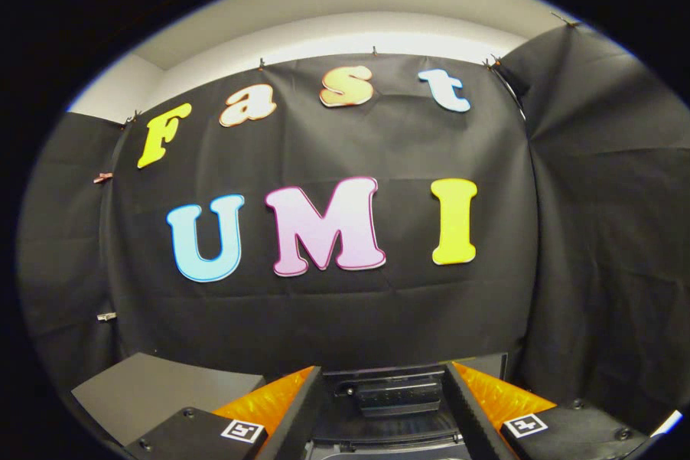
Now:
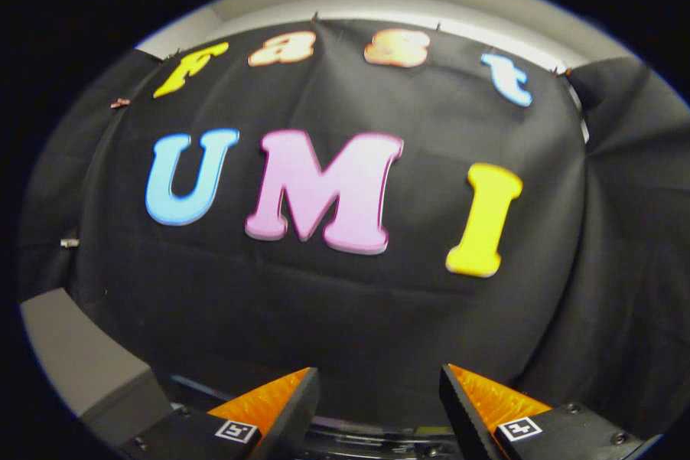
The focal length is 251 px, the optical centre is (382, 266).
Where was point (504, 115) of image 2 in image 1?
[449, 127]
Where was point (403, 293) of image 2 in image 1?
[409, 291]
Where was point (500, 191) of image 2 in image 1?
[460, 195]
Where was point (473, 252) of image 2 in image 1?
[452, 246]
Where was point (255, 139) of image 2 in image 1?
[258, 199]
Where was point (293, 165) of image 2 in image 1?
[298, 216]
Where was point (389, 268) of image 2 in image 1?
[392, 275]
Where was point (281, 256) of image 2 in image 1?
[308, 285]
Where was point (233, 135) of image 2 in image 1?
[239, 199]
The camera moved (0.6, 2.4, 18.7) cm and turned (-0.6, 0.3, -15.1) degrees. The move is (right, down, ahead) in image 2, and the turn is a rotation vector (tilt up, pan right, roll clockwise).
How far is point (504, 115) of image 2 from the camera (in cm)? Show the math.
In image 1: (449, 127)
Lens distortion: too large to triangulate
Estimated depth ~ 54.4 cm
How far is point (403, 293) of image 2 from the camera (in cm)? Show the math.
In image 1: (409, 291)
Lens distortion: small
With the camera's turn undone = (409, 291) rotated by (0.6, -0.3, 15.1) degrees = (401, 294)
Shift in x = 401 - 403 = -2 px, too small to triangulate
Estimated depth ~ 60.0 cm
